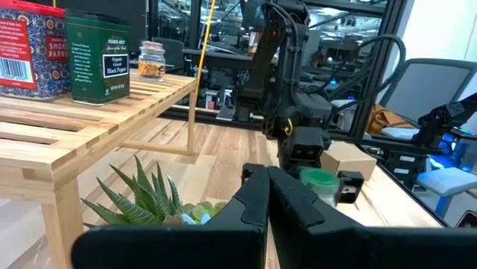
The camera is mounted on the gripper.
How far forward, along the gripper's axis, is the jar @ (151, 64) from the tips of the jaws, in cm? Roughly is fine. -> Approx. 29 centimetres
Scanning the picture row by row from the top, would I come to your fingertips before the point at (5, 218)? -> Yes
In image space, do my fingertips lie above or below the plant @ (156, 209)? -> Above
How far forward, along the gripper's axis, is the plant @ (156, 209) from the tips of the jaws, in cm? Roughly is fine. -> Approx. 8 centimetres
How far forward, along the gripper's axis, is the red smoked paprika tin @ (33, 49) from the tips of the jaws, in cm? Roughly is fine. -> Approx. 12 centimetres
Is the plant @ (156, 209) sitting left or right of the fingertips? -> Left
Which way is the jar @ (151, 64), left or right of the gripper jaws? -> Left
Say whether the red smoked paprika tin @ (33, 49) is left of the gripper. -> Yes
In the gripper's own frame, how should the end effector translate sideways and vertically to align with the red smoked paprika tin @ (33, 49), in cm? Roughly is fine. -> Left by 19 centimetres; up by 6 centimetres
